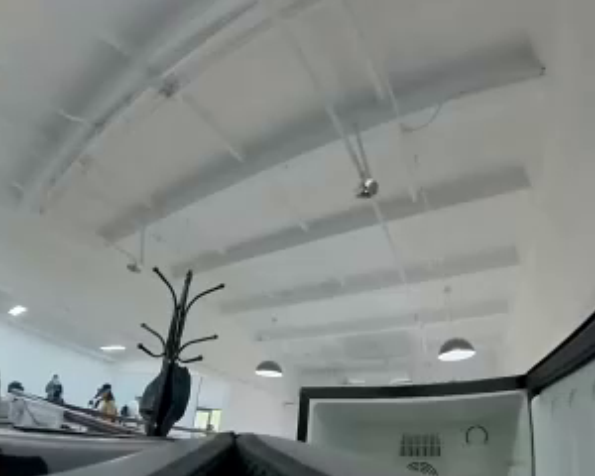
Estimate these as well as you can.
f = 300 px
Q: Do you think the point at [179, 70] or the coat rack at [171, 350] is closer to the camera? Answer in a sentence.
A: Between the point at [179, 70] and the coat rack at [171, 350], the lens is nearest to the coat rack at [171, 350].
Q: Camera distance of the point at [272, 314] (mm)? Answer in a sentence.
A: The distance from the camera to the point at [272, 314] is 5739 millimetres.
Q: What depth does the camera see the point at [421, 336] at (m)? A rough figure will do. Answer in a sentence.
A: The camera sees the point at [421, 336] at a depth of 5.78 metres.
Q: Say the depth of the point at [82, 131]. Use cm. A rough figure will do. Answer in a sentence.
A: The z-distance from the camera to the point at [82, 131] is 266 centimetres.
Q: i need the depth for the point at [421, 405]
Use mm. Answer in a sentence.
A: The distance between the lens and the point at [421, 405] is 520 millimetres.
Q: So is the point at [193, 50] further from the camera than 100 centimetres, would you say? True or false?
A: True.
